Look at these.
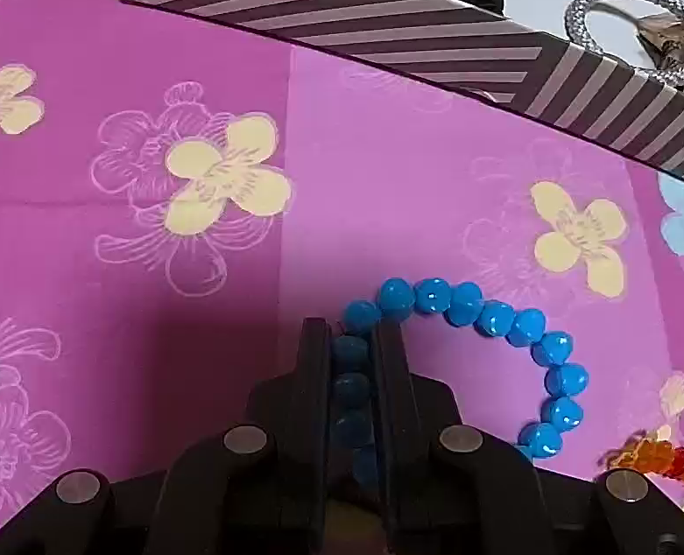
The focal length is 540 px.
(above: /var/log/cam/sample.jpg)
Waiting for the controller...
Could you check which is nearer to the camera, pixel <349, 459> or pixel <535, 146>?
Pixel <349, 459>

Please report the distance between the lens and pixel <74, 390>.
12.0 cm

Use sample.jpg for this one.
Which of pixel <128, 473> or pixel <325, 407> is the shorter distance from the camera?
Pixel <325, 407>

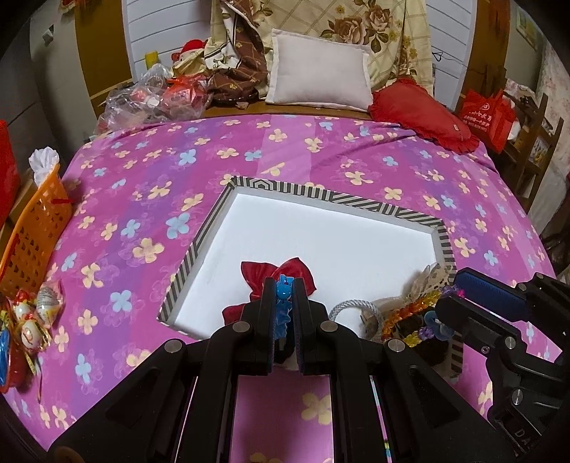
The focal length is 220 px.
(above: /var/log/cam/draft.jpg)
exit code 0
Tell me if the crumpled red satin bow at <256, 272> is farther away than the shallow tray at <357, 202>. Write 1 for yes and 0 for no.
0

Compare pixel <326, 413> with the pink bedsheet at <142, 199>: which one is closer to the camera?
Pixel <326, 413>

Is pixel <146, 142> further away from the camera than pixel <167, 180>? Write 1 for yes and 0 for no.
1

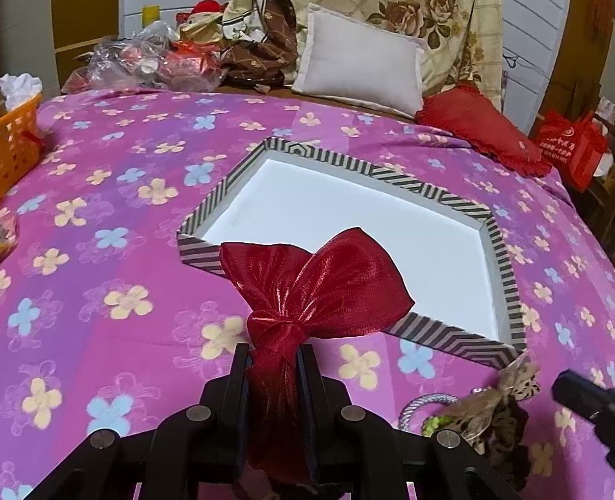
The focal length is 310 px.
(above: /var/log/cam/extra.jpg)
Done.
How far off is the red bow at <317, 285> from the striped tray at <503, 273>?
28.9 cm

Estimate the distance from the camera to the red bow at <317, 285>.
12.4 cm

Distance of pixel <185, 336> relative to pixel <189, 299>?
3.6 cm

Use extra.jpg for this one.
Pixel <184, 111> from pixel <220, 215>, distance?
36.0 cm

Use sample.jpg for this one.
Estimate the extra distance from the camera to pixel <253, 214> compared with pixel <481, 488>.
7.1 cm

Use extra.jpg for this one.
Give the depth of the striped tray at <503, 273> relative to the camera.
30.9 cm

